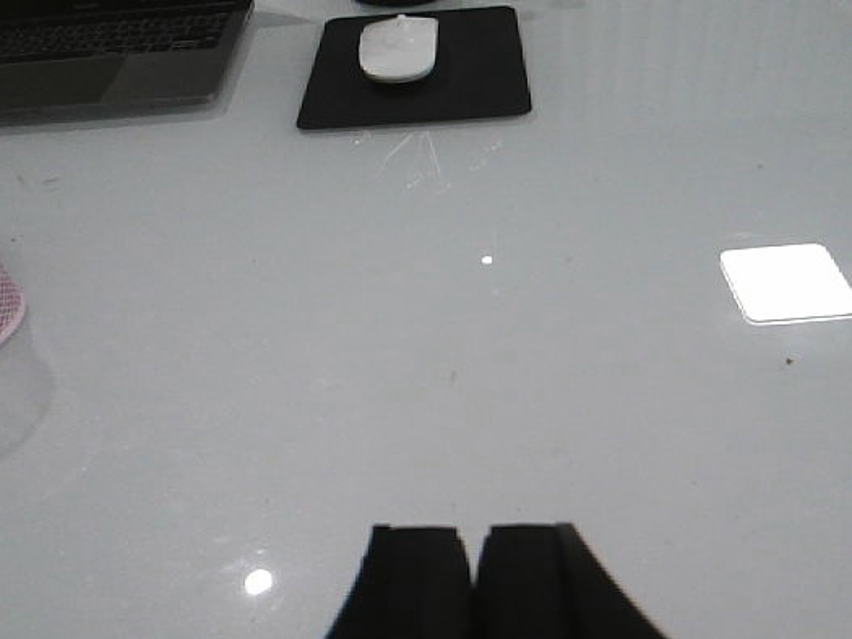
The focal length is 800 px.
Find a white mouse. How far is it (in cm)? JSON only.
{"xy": [398, 47], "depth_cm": 59.4}
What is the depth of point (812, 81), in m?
0.559
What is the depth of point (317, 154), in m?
0.529
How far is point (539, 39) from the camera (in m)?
0.644
